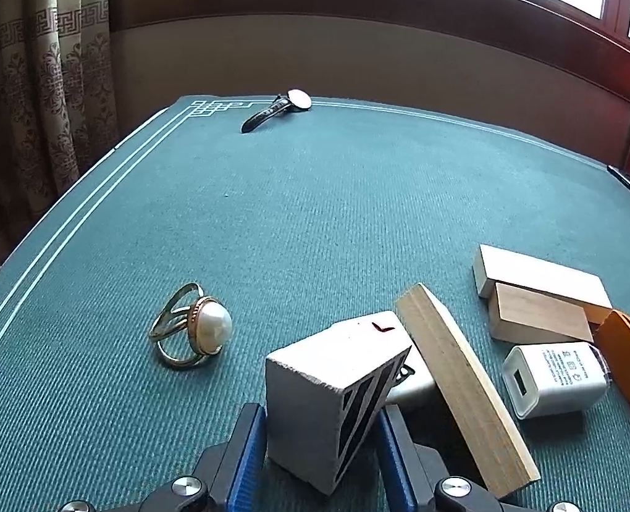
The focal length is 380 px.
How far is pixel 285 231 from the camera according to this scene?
9.06 inches

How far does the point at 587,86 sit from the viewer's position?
0.565 metres

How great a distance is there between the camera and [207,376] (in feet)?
0.478

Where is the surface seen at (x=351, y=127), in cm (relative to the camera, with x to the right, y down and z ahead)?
(3.9, -14.0, 39.5)

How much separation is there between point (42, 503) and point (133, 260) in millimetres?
141

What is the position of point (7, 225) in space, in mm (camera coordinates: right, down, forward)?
(-668, -98, 631)

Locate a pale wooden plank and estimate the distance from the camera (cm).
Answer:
(463, 384), 11.8 cm

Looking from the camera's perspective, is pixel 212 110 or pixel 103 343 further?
pixel 212 110

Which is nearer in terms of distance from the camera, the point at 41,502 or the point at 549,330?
the point at 41,502

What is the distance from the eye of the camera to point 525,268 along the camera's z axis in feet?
0.636

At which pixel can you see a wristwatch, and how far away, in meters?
(278, 109), 0.391 meters

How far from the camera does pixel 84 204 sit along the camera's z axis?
255 mm

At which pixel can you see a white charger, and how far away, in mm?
(556,378), 127 mm

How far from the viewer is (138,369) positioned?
145mm

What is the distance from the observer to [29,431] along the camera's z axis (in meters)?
0.113

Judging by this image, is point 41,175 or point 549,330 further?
point 41,175

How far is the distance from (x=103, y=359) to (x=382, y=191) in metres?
0.219

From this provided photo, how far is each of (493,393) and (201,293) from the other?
120 mm

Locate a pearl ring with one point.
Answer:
(194, 325)

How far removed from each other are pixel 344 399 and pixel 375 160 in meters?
0.269

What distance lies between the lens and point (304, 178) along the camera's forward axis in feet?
0.949
